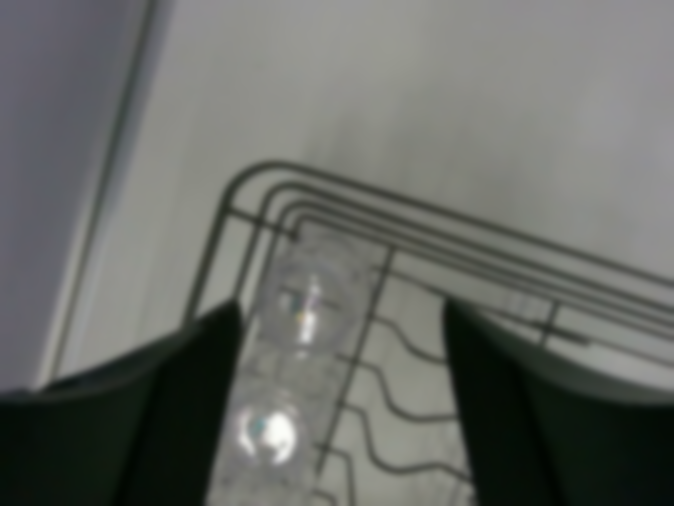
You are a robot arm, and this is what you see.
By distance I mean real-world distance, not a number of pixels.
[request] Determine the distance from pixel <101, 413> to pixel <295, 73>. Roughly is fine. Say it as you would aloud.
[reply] two hundred fifty-one millimetres
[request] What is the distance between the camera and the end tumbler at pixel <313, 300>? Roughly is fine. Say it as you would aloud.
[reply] one hundred ninety-three millimetres
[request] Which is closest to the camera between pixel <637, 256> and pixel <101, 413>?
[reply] pixel <101, 413>
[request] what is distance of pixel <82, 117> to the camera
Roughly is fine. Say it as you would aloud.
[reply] two hundred eighty-seven millimetres
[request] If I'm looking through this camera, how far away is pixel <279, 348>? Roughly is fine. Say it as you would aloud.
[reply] one hundred ninety-six millimetres
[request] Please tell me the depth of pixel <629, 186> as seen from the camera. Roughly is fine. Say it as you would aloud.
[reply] two hundred seventy-one millimetres
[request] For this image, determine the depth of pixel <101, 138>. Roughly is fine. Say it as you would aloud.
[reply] two hundred ninety-six millimetres
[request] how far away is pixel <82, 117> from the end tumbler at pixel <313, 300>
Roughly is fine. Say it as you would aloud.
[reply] two hundred twenty-seven millimetres
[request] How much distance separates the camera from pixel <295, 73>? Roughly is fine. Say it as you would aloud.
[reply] two hundred seventy-two millimetres
